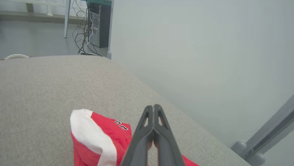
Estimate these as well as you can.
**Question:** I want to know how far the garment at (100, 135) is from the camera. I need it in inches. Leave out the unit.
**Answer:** 5.7

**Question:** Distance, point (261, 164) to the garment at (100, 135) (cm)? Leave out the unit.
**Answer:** 63.5

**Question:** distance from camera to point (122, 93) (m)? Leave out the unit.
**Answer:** 0.352

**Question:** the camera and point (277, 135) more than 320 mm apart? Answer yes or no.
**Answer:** Yes

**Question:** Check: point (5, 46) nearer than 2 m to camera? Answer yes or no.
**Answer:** Yes

